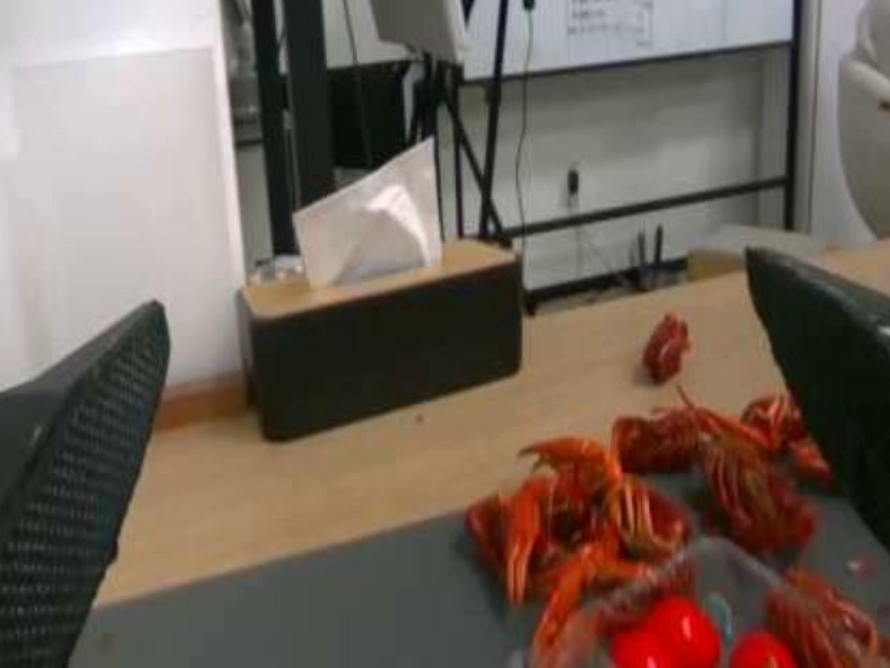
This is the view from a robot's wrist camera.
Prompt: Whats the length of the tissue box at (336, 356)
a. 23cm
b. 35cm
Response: a. 23cm

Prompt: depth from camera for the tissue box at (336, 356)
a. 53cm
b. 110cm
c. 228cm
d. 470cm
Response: a. 53cm

